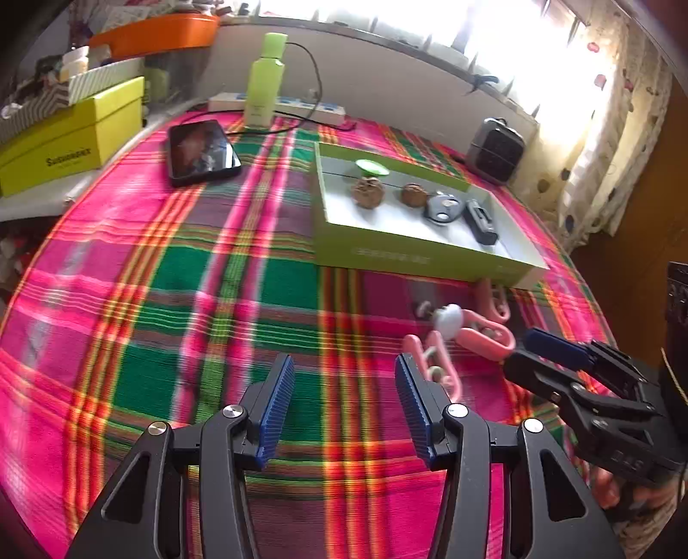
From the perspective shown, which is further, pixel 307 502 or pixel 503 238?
pixel 503 238

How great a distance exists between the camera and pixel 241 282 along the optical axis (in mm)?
155

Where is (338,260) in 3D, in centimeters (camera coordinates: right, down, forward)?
(-0.4, -2.1, 17.5)

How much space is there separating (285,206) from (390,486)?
0.212 meters

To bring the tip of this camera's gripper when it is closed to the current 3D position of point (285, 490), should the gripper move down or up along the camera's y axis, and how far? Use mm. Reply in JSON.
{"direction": "down", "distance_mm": 53}

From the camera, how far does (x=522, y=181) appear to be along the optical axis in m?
0.649

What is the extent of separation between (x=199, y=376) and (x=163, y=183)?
7.72 inches

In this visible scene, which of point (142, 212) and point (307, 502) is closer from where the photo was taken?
point (307, 502)

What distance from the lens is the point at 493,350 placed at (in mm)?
156

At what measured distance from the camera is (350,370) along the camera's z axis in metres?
0.138

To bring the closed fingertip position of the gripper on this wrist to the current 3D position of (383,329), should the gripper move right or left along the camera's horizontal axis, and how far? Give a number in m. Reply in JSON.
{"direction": "right", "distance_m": 0.025}

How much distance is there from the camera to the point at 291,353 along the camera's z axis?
0.136m

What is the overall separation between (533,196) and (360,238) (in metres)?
0.796

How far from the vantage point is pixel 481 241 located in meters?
0.263

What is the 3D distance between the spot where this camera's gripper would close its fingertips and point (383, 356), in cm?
3.0

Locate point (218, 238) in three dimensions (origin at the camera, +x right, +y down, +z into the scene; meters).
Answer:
(-0.090, -0.038, 0.171)

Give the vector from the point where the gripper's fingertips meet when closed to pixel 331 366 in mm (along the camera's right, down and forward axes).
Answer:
(-7, 5, 7)

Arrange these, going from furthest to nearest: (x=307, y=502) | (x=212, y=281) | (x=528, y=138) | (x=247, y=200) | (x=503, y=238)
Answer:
(x=528, y=138)
(x=503, y=238)
(x=247, y=200)
(x=212, y=281)
(x=307, y=502)

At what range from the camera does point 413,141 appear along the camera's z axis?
480 millimetres

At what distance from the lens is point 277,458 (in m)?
0.100

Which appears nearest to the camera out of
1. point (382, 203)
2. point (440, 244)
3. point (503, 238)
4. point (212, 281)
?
point (212, 281)

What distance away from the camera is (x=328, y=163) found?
0.256m

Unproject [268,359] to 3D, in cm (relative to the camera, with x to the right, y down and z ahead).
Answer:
(-3.9, 3.5, 13.0)

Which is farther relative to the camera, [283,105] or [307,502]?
[283,105]

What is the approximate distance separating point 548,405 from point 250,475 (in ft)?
0.716

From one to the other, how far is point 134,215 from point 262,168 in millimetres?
138

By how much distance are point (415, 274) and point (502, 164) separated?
1.450 ft
